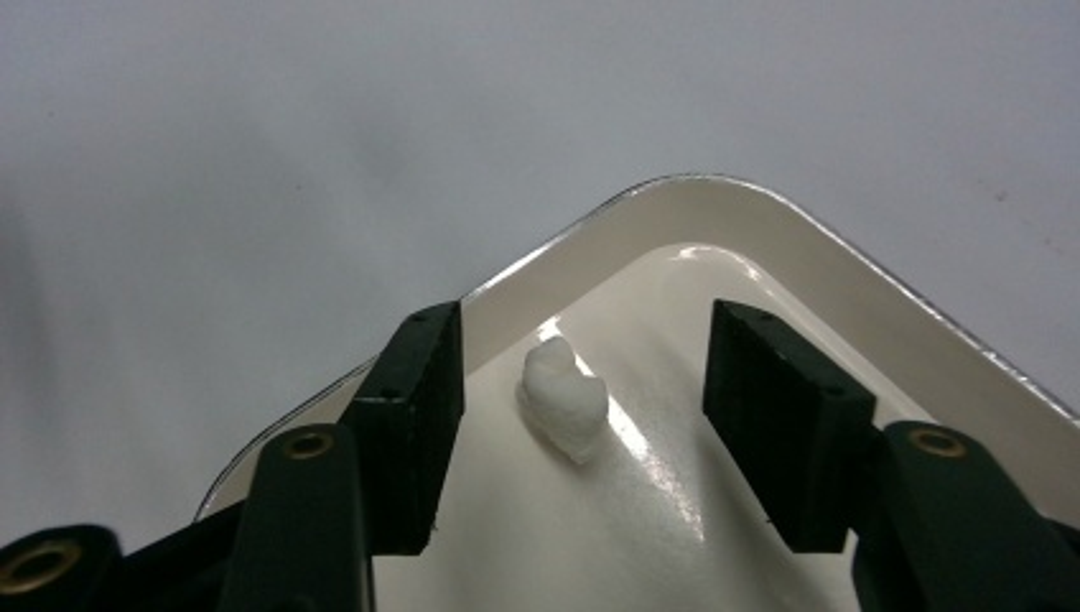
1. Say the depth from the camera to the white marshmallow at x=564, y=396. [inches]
Approximately 4.1 in.
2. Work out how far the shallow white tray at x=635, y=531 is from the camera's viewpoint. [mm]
I'd estimate 110 mm.
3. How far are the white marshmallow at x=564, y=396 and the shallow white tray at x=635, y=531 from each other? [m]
My estimate is 0.032 m.
